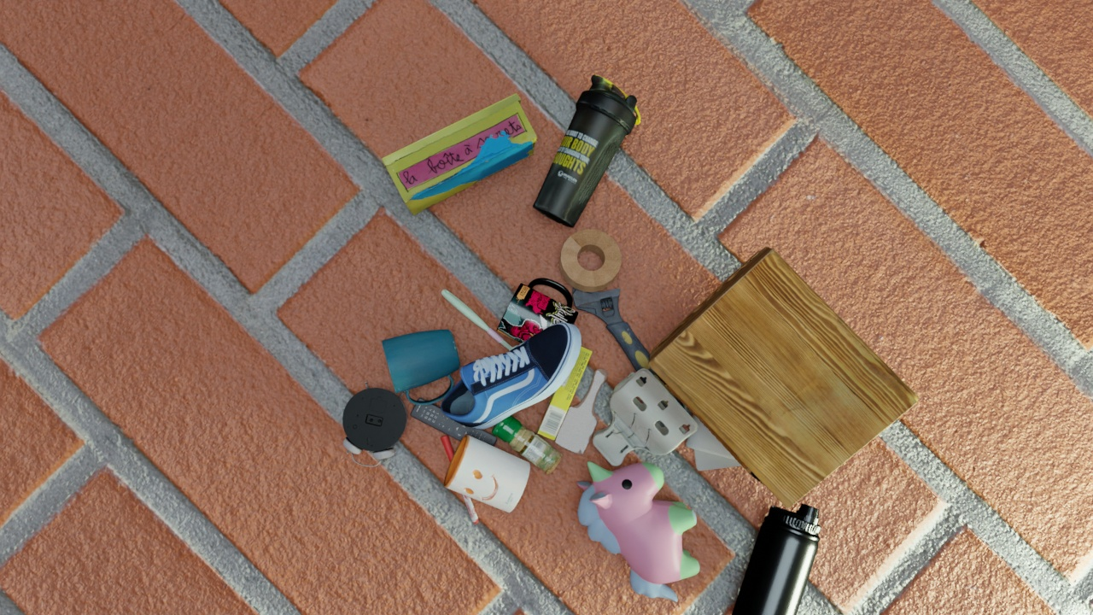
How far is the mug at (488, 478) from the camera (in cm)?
115.9
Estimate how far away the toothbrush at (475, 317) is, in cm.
121.2
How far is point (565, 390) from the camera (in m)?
1.183
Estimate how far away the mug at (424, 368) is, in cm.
117.5
